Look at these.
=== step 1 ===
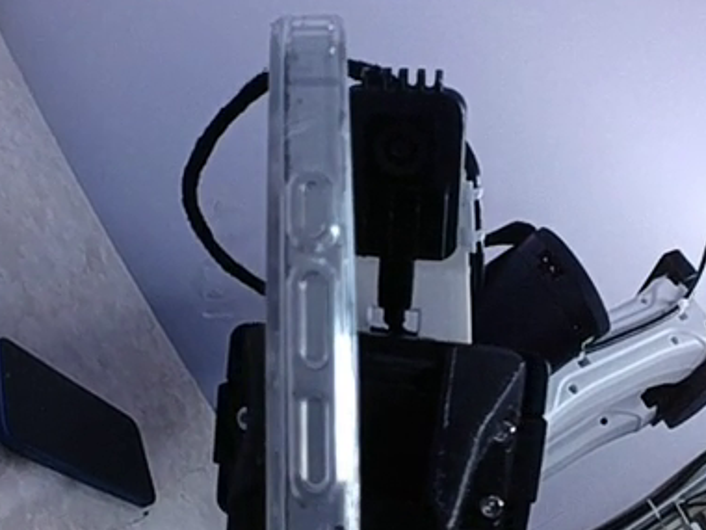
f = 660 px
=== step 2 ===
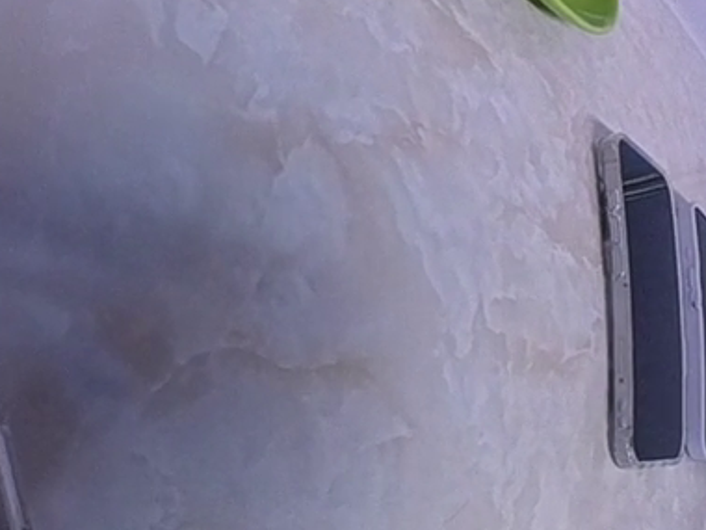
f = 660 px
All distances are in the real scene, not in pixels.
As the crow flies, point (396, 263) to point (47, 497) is 108 mm.
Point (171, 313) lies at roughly 129 mm from the camera.
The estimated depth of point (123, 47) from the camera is 131 mm.
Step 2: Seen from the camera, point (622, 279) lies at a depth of 266 mm.
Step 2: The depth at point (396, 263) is 178 mm.
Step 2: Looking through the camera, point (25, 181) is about 111 mm away.
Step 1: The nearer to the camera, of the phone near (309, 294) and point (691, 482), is the phone near (309, 294).
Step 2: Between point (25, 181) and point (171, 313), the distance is 39 mm.
